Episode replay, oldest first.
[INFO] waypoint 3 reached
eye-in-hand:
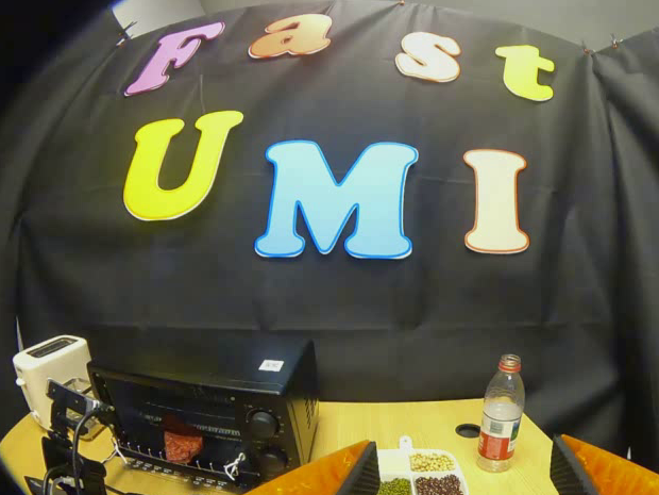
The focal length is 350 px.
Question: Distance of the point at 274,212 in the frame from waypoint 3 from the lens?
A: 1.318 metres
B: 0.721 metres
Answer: B

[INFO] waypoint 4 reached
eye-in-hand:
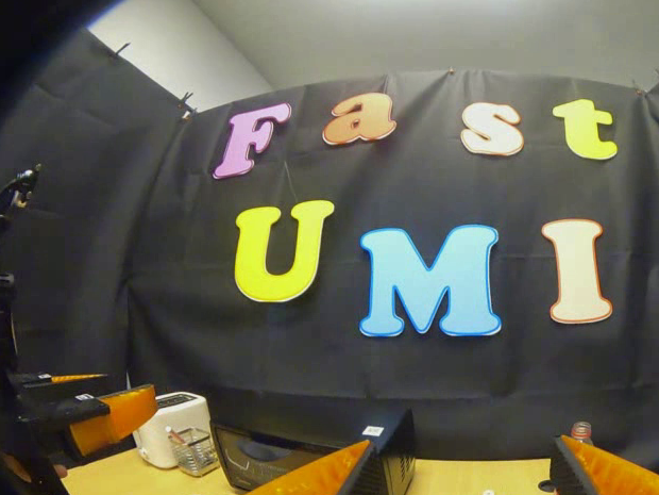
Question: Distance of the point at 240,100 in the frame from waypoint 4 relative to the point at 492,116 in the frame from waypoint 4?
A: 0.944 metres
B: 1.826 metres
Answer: A

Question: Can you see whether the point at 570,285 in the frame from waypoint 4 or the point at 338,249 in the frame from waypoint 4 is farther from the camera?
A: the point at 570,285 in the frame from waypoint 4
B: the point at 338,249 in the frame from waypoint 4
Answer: B

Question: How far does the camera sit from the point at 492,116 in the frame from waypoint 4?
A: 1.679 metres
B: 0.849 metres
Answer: B

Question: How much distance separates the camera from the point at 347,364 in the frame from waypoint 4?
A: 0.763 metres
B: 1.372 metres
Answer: A

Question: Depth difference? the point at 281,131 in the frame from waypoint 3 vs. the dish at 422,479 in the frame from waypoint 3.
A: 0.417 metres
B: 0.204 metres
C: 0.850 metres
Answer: A

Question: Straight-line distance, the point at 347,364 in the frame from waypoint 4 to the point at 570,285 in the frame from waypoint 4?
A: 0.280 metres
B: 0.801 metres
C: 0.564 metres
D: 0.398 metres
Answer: C

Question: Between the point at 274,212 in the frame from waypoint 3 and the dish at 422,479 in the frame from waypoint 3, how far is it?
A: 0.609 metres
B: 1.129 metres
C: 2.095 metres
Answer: A

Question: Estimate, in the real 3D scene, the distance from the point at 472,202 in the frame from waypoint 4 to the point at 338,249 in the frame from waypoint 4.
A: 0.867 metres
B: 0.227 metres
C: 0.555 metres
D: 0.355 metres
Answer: D

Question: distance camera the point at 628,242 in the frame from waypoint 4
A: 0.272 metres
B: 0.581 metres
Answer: B

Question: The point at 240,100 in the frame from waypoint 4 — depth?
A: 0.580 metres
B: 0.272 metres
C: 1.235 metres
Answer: C

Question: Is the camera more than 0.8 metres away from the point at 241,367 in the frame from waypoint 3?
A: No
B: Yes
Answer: A

